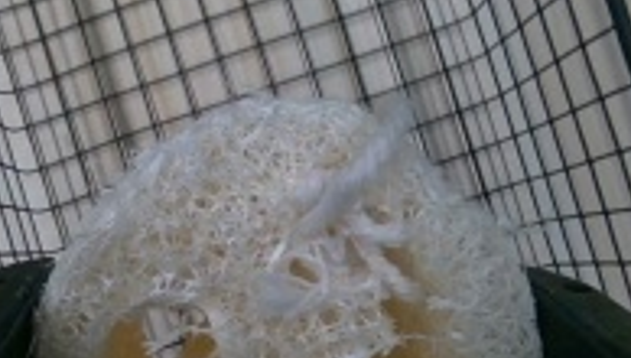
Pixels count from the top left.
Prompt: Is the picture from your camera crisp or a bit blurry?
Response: A bit blurry.

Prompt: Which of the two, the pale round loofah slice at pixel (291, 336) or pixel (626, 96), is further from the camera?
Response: Pixel (626, 96).

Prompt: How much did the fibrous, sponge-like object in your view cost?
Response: Can't tell from the photo.

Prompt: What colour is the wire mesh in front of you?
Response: Black.

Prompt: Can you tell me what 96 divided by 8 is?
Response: 96 divided by 8 is 12.

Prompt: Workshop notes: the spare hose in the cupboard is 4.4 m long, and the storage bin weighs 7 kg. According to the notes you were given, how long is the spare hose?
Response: The spare hose is 4.4 m long.

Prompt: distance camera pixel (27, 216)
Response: 21.4 cm.

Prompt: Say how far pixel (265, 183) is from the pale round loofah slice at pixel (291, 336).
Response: 1.6 cm.

